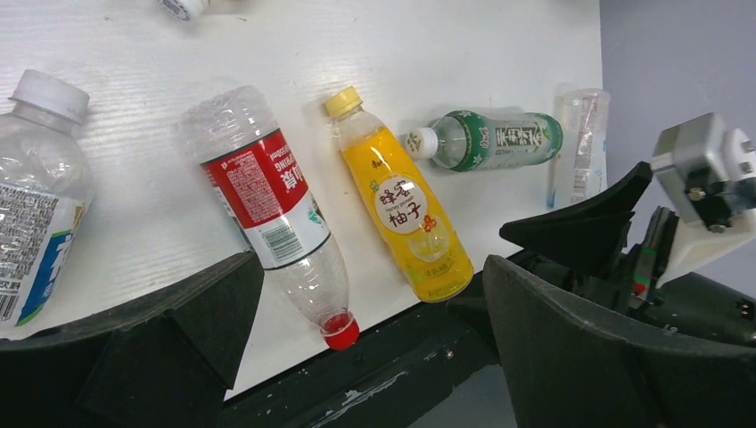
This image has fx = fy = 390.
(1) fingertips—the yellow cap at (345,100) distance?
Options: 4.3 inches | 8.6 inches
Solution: 8.6 inches
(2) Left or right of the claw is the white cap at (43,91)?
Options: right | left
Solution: left
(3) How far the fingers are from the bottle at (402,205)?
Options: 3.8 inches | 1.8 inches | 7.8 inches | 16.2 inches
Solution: 7.8 inches
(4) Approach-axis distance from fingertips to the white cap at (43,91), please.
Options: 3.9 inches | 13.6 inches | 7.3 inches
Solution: 3.9 inches
